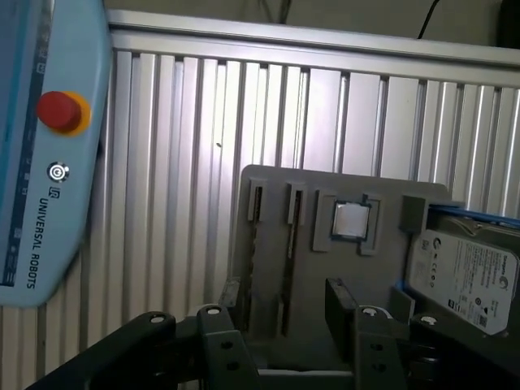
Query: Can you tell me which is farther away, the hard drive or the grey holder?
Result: grey holder
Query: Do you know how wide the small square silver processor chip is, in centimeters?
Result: 3.3
